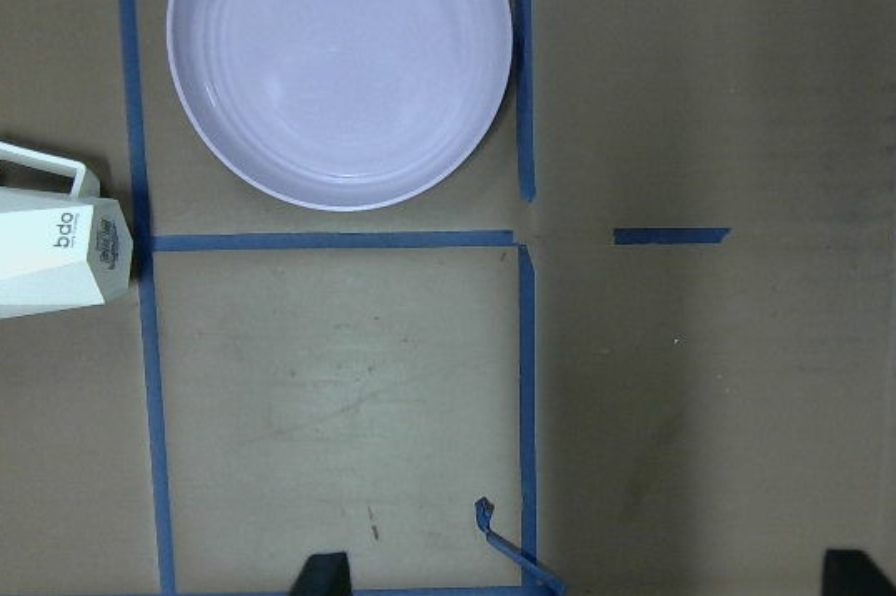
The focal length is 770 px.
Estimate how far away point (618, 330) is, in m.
0.50
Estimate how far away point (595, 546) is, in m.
0.52
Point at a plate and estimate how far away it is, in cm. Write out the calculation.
Location: (338, 20)
Edges: (169, 45), (510, 45)
Apparent size = 510 - 169 = 341 px
Real size ≈ 19.9 cm
Depth = focal length * real size / apparent size = 770 * 19.9 / 341 = 44.9 cm
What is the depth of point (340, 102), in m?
0.47
